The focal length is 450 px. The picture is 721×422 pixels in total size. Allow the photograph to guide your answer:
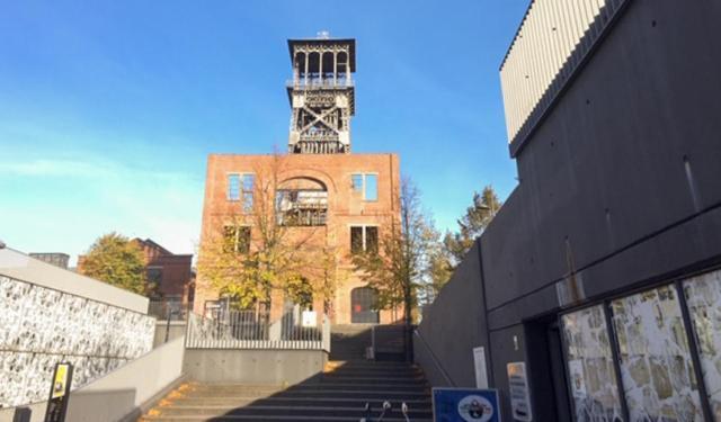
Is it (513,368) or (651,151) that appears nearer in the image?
(651,151)

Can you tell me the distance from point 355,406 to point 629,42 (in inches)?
399

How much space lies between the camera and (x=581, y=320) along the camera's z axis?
4.96m

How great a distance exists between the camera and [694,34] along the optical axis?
3027 millimetres

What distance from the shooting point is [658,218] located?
3436 millimetres

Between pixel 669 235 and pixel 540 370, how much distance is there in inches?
132

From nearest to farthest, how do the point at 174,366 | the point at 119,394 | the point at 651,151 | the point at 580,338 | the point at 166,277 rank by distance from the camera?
the point at 651,151, the point at 580,338, the point at 119,394, the point at 174,366, the point at 166,277

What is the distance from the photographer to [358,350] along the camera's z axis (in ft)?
67.7

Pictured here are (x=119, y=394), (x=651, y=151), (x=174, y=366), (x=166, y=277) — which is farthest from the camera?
(x=166, y=277)

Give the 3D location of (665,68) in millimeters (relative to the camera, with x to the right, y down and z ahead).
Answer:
(2233, -1048, 3328)

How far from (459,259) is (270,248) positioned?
1844cm

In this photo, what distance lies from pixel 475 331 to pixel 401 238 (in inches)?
612

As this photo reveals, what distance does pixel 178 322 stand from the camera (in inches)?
734

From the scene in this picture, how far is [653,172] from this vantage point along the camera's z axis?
348 centimetres

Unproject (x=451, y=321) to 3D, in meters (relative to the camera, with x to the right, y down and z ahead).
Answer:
(2.24, 2.72, 11.20)

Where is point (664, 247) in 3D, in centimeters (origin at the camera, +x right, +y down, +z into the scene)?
(226, 27, 338)

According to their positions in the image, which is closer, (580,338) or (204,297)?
(580,338)

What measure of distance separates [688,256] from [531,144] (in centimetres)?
325

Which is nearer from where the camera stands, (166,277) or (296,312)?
(296,312)

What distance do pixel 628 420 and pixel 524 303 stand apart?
2.30 metres

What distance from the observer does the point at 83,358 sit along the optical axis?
43.3 feet

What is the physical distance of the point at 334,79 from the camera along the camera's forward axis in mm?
42094

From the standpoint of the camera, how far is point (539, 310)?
5.82 meters
